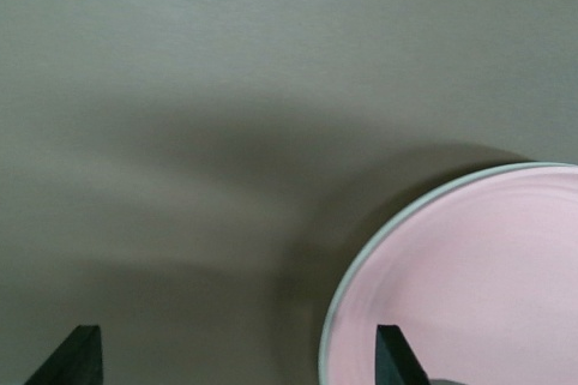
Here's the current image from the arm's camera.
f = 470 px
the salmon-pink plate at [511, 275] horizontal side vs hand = Right
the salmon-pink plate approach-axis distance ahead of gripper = 6.7 cm
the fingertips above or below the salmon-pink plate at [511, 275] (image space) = Below
